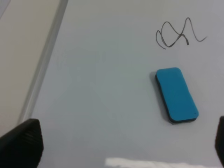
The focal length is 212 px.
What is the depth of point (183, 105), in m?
0.33
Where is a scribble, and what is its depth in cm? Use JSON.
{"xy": [178, 34], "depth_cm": 42.4}
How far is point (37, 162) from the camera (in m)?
0.12
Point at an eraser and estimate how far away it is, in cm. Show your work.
Position in the image: (176, 95)
Opposite edges: (167, 68), (186, 121)
Apparent size = √((186 - 167)² + (121 - 68)²) = 56 px
Actual size ≈ 9.5 cm
Distance = focal length · actual size / apparent size = 212 · 9.5 / 56 = 36.0 cm
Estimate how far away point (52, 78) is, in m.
0.37
